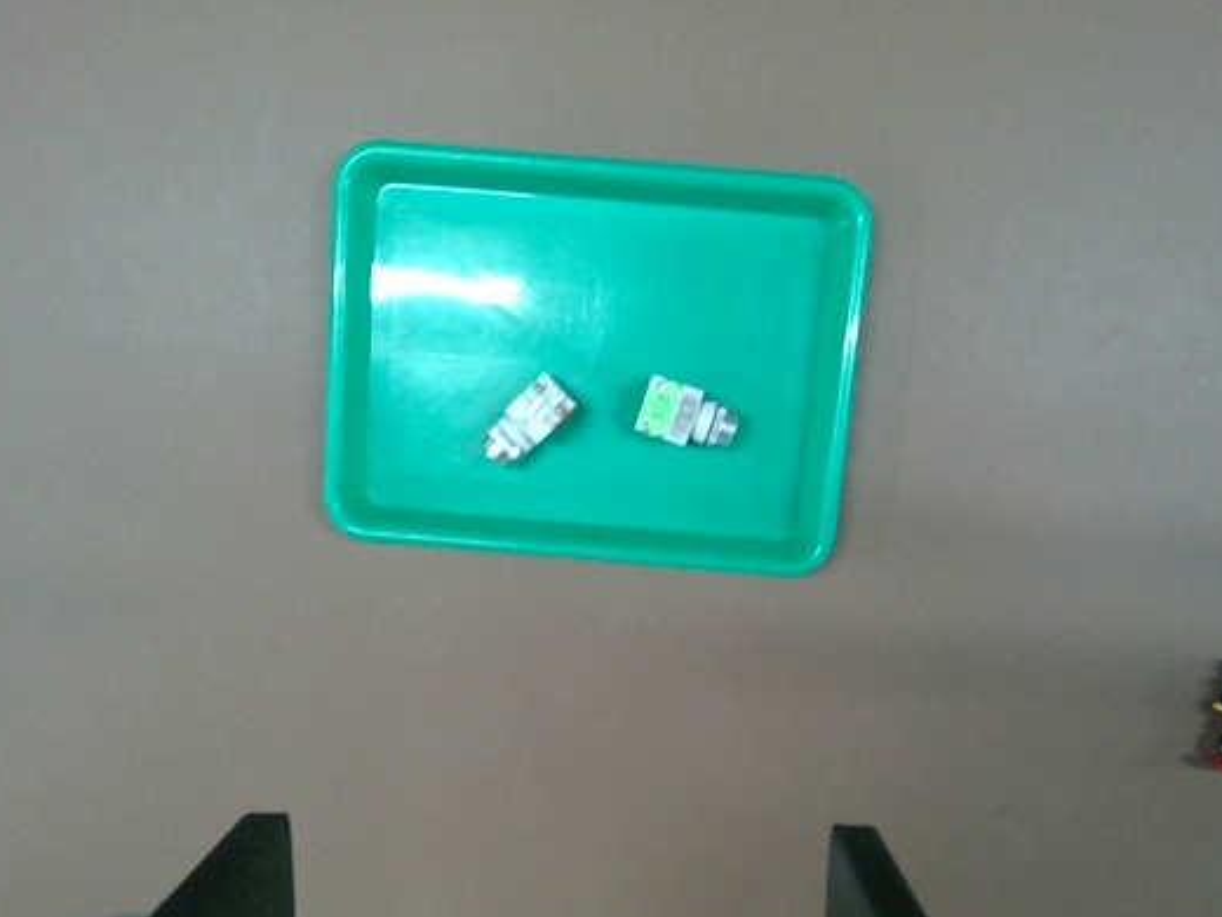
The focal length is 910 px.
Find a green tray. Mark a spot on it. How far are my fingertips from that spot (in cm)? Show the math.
Where the fingertips would meet: pixel (561, 876), depth ≈ 16.4 cm
Green tray: pixel (487, 269), depth ≈ 59.5 cm
Ahead = object depth - fingertip depth = 59.5 - 16.4 = 43.1 cm
Right of the fingertips ≈ -7.5 cm
Down from the fingertips ≈ -23.4 cm
Distance = sqrt(ahead^2 + right^2 + down^2) = sqrt(43.1^2 + (-7.5)^2 + (-23.4)^2) = 49.6 cm
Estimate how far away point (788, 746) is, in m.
0.65
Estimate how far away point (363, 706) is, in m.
0.65
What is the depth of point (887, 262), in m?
0.59
